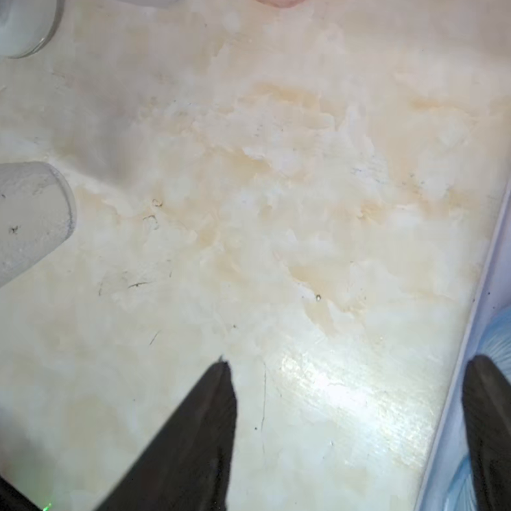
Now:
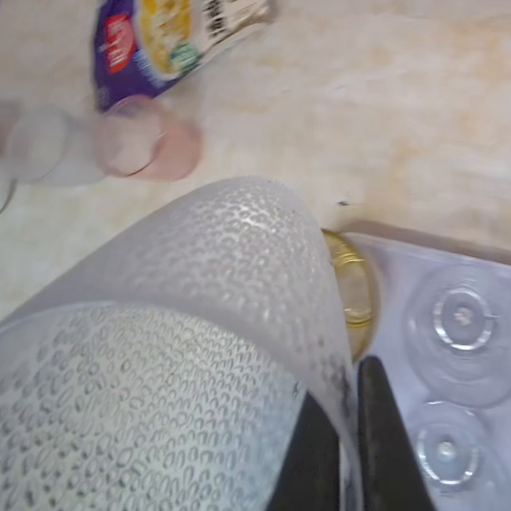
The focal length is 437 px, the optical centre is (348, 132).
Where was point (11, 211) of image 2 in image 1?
[60, 41]
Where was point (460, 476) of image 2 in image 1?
out of view
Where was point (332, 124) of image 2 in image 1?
out of view
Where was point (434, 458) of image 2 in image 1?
out of view
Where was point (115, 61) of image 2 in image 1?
out of view
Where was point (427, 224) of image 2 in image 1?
out of view
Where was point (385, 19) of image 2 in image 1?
out of view
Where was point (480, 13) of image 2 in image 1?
out of view
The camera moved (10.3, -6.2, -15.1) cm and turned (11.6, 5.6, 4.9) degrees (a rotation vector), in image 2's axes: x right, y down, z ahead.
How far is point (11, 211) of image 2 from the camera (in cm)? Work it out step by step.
In image 1: (60, 41)
Lens distortion: small, but non-square pixels can throw off triangulation
Estimated depth ~ 50.6 cm
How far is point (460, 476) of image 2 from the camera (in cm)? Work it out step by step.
In image 1: out of view, so can't triangulate
Estimated depth ~ 34.3 cm
